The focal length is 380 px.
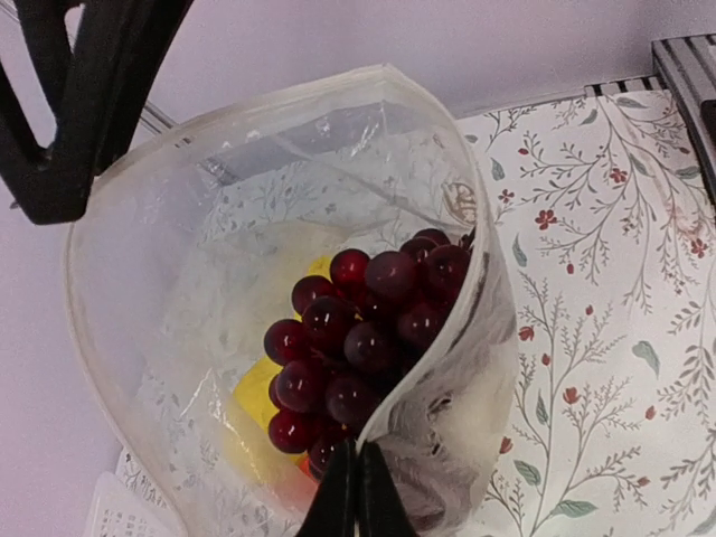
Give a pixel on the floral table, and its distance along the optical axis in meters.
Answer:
(604,279), 0.235 meters

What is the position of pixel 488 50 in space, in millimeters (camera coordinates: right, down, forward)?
(153, -244, 373)

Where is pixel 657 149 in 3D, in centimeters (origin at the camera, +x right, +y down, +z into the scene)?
(25.9, -9.8, 24.6)

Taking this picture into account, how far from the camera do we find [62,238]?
464 mm

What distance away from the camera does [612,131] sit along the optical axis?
0.917ft

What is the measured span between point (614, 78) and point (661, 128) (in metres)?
0.128

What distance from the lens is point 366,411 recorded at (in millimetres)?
124

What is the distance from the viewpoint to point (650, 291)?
8.29 inches

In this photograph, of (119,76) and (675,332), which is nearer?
(119,76)

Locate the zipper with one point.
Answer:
(269,99)

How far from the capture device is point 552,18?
1.017ft

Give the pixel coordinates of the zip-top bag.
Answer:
[168,279]

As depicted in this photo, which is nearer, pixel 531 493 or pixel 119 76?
pixel 119 76

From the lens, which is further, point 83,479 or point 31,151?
point 83,479

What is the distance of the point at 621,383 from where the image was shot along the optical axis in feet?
0.650

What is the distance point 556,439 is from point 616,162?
0.749 ft

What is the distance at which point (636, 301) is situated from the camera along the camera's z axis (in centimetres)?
21.4

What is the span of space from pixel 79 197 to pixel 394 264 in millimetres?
100

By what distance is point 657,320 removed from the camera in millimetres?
200

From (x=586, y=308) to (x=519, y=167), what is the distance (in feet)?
0.493
